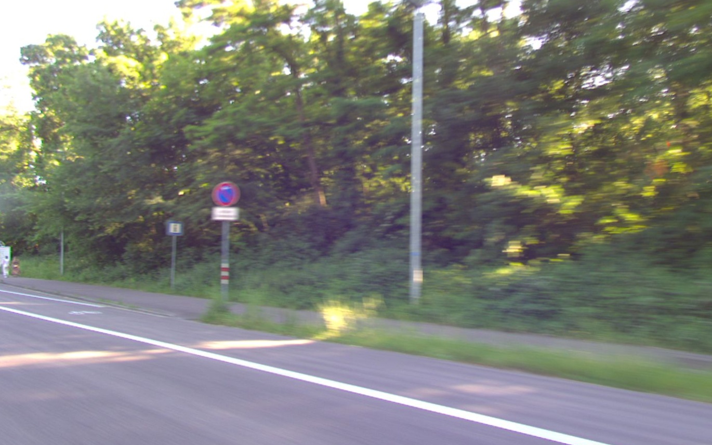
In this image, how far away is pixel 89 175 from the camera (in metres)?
26.5

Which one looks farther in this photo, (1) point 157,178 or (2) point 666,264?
(1) point 157,178

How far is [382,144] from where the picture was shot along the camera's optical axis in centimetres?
1868

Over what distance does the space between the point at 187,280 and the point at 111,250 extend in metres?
13.6

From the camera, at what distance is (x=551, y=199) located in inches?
524

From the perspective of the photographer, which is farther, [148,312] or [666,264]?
[148,312]

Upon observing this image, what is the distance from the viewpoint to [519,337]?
10.9 meters

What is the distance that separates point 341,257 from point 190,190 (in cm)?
848

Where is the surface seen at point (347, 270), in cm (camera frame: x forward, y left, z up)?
(1685, 29, -154)

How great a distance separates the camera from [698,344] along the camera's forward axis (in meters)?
9.44

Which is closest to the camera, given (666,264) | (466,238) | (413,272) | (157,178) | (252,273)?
(666,264)

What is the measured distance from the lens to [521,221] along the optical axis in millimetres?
15187

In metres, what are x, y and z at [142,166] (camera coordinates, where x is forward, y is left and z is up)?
(23.33, 9.53, 2.40)

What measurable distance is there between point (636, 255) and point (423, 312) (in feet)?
17.4

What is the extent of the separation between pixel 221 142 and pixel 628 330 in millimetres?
15307

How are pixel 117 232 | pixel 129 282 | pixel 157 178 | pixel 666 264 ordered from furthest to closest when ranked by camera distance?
1. pixel 117 232
2. pixel 129 282
3. pixel 157 178
4. pixel 666 264

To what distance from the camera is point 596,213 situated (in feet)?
51.5

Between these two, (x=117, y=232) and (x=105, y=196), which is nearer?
(x=105, y=196)

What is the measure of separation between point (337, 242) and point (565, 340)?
12.2 metres

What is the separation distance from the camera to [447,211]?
19.3 meters

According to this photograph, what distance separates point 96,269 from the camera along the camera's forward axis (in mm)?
33921

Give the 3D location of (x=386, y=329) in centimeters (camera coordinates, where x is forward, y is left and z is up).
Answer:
(1208, -71, -246)

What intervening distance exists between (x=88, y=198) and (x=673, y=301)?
25176 mm
